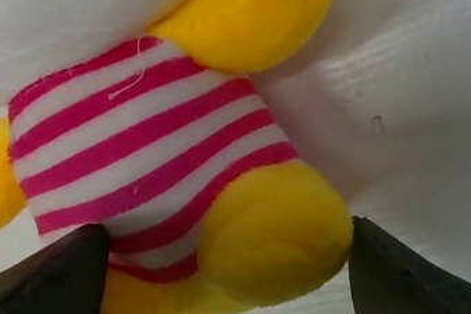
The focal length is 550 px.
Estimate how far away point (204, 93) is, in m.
0.142
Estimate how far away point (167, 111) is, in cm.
13.8
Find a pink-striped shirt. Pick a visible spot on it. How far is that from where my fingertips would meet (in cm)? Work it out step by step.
Where the fingertips would meet: pixel (226, 233), depth ≈ 14.9 cm
Pink-striped shirt: pixel (129, 138), depth ≈ 13.7 cm
Ahead = object depth − fingertip depth = 13.7 − 14.9 = -1.2 cm
Right of the fingertips ≈ -2.4 cm
Down from the fingertips ≈ -2.5 cm
Total distance = √(ahead² + right² + down²) = √((-1.2)² + (-2.4)² + (-2.5)²) = 3.7 cm
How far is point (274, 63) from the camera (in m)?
0.147
